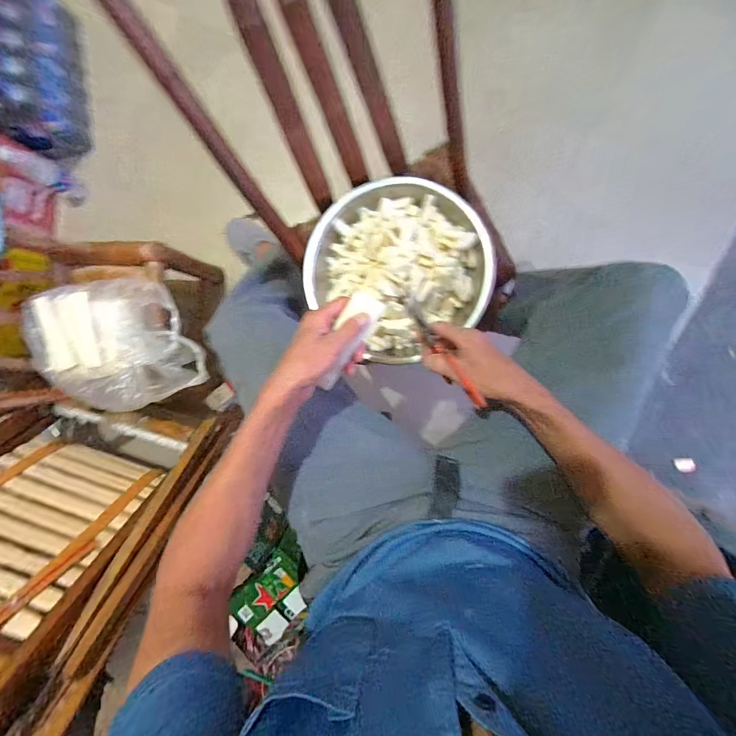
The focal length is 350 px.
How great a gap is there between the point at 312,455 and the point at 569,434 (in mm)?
334

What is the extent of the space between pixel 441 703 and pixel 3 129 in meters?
1.384

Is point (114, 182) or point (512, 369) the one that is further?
point (114, 182)

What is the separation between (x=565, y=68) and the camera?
3.423 feet

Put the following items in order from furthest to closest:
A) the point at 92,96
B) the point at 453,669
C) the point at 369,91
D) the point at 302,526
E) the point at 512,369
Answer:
the point at 92,96 > the point at 369,91 > the point at 302,526 > the point at 512,369 > the point at 453,669

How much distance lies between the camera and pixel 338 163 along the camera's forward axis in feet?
2.011

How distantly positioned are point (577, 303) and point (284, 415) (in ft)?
1.486

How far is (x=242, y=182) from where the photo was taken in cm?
53.2

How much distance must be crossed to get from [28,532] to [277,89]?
98.0cm

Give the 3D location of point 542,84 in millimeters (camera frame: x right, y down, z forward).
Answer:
(545, -886, 1082)

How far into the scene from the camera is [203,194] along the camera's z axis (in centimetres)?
102.7

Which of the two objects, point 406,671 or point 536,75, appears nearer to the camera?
point 406,671

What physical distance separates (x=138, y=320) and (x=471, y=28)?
136.4 cm

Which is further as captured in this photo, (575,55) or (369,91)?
(575,55)

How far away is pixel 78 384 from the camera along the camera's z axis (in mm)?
721

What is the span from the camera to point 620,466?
394mm

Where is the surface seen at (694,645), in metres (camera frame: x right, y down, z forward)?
(0.306, 0.260, 0.325)

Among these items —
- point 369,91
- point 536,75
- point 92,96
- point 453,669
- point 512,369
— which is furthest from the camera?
point 536,75

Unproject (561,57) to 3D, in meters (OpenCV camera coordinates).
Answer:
(0.583, -0.939, 1.045)

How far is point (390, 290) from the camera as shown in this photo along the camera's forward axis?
2.073ft

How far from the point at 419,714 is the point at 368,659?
0.193 ft

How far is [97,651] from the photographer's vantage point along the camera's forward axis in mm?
625

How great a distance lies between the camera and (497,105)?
3.953 feet
